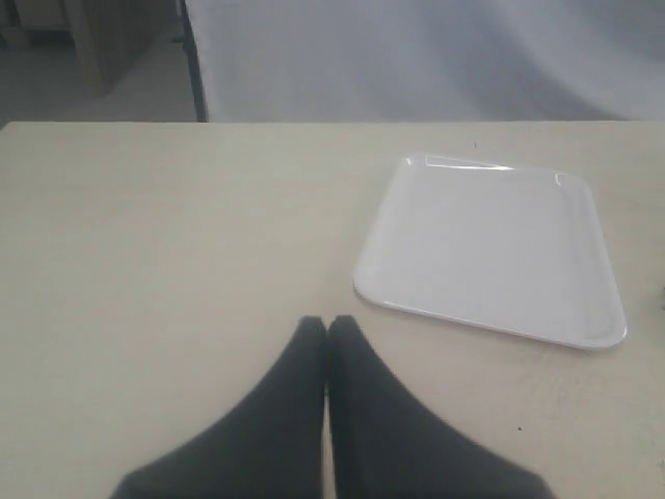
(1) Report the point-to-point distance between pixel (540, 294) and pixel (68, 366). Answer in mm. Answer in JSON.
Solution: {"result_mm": 344}
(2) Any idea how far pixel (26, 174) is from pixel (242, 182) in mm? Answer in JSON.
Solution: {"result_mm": 230}
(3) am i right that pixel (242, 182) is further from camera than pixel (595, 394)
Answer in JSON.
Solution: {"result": true}
